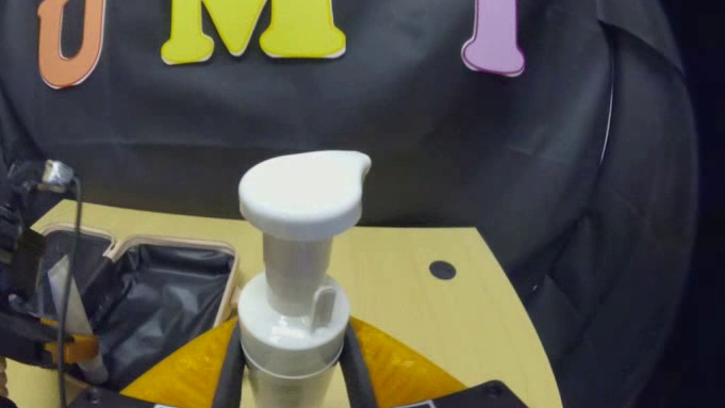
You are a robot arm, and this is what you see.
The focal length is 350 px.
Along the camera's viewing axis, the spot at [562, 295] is 953mm out.
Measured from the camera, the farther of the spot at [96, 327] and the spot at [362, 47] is the spot at [362, 47].
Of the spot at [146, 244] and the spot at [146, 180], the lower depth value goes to the spot at [146, 244].
